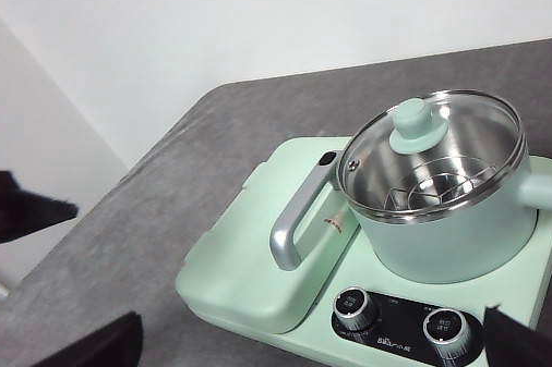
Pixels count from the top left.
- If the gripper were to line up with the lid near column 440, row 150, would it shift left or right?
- Right
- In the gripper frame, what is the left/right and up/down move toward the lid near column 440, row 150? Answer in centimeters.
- Right 11.3 cm and down 3.8 cm
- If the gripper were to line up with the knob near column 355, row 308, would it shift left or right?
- Right
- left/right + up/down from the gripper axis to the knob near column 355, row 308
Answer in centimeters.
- Right 3.7 cm and down 16.2 cm
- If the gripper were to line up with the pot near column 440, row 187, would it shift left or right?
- Right
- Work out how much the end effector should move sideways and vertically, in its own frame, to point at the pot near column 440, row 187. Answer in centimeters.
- Right 11.6 cm and down 7.1 cm
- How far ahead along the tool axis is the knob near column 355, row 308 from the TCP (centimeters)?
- 25.9 cm
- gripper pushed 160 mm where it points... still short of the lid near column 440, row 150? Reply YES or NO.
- YES
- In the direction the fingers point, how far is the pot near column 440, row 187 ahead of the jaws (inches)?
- 12.5 in
